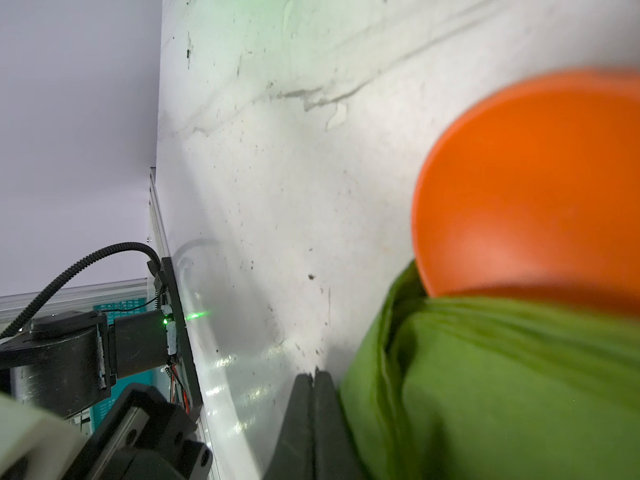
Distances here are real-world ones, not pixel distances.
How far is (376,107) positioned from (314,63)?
0.037 metres

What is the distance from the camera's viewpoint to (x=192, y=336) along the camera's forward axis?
275mm

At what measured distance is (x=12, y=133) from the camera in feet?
1.217

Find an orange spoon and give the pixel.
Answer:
(555, 187)

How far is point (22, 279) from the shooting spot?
505 millimetres

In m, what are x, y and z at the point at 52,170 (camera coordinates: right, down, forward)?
(-0.442, -0.107, 0.426)

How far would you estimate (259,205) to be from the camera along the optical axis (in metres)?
0.136

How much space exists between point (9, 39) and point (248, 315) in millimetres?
469

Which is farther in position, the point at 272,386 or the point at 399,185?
the point at 272,386

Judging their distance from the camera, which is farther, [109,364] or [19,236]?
[19,236]

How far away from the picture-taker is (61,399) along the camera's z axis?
0.754 ft

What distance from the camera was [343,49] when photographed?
8.3 centimetres

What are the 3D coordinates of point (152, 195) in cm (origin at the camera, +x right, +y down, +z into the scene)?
(-30.9, -7.7, 48.4)

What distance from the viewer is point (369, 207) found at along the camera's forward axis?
79 mm

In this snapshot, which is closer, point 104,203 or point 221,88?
point 221,88

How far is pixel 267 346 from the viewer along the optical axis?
0.139m

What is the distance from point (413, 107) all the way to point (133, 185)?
1.946 ft

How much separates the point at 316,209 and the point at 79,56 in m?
0.480
